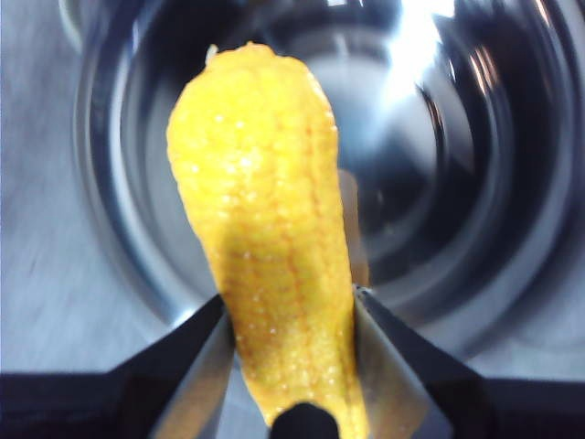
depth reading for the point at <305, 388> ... 11.5 cm.
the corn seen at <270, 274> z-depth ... 10.6 cm.
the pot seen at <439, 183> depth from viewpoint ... 26.7 cm.
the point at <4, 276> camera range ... 35.4 cm.
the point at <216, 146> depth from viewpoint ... 9.5 cm.
